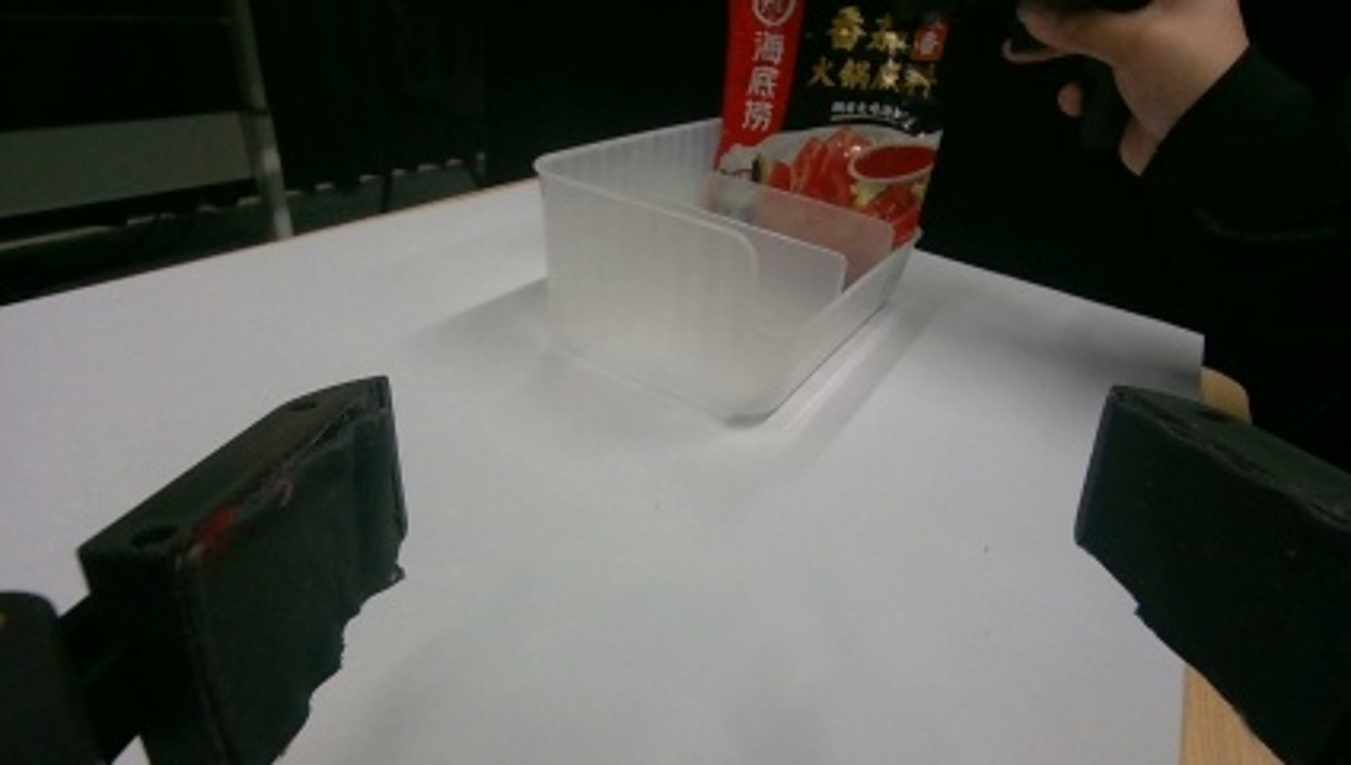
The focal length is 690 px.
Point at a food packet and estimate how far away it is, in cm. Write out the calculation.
Position in the image: (833, 132)
Opposite edges: (725, 110), (938, 127)
Size in pixels = √((938 − 725)² + (127 − 110)²) = 214 px
True size ≈ 13.1 cm
Distance from the camera = focal length × true size / size in pixels = 690 × 13.1 / 214 = 42.2 cm
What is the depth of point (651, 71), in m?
1.470
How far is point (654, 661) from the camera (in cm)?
21.2
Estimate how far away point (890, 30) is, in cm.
39.9
